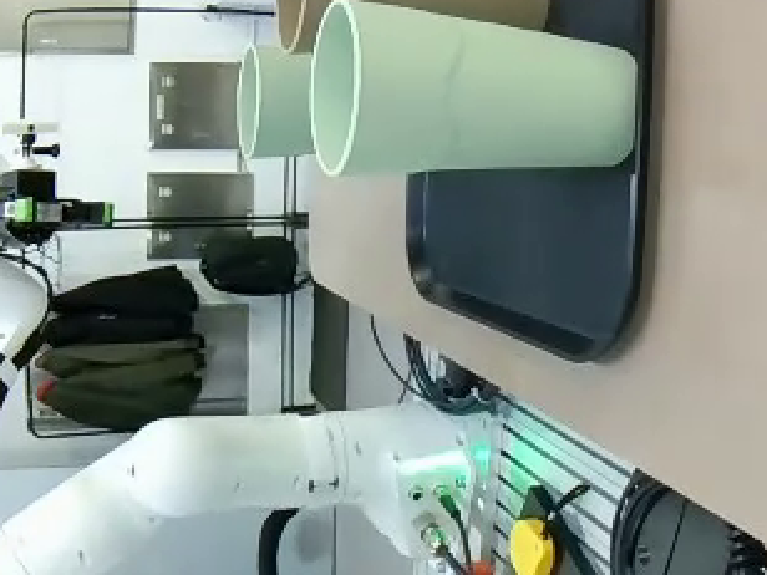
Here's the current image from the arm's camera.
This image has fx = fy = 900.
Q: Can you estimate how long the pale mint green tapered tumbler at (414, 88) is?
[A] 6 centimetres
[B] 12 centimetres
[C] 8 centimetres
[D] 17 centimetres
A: [D] 17 centimetres
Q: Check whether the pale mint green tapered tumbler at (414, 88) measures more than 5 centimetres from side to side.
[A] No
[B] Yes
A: [B] Yes
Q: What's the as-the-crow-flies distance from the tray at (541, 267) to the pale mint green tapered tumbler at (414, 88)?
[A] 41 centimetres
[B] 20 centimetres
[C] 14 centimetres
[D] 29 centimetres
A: [B] 20 centimetres
